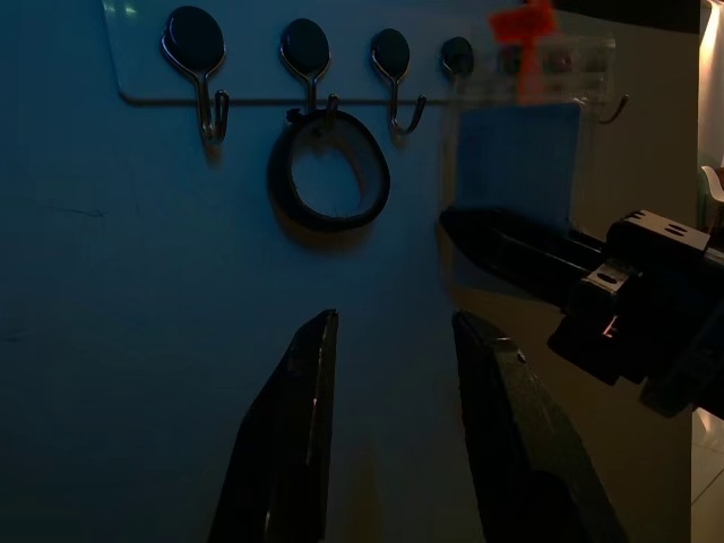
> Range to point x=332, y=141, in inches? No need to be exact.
roughly 7 inches
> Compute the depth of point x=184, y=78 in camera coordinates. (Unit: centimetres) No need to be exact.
roughly 15 centimetres
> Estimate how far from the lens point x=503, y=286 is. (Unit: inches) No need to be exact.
roughly 9 inches
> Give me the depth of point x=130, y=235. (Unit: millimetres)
roughly 147 millimetres
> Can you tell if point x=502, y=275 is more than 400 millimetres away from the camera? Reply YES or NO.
NO
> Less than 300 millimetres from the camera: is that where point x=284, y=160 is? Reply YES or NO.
YES
